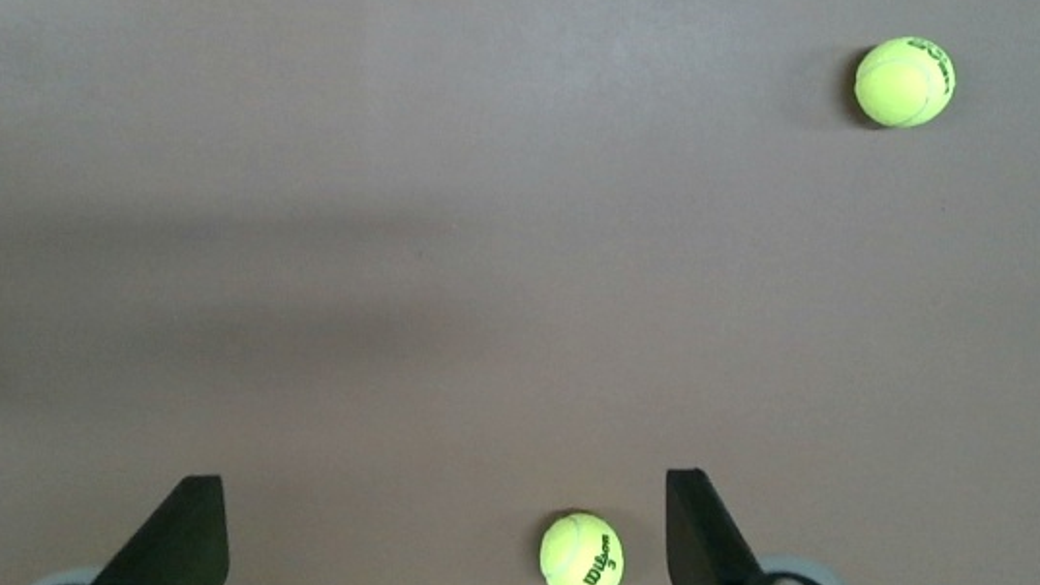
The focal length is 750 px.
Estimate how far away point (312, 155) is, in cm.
59.7
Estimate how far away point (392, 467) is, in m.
0.636
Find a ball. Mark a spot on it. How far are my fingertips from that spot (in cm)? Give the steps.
Where the fingertips would meet: at (446, 483), depth ≈ 16.4 cm
Ball: at (907, 76), depth ≈ 54.3 cm
Forward = object depth − fingertip depth = 54.3 − 16.4 = 37.9 cm
Right of the fingertips ≈ 31.0 cm
Down from the fingertips ≈ -15.7 cm
Straight-line distance = √(forward² + right² + down²) = √(37.9² + 31.0² + (-15.7)²) = 51.4 cm
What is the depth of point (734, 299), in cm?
61.9
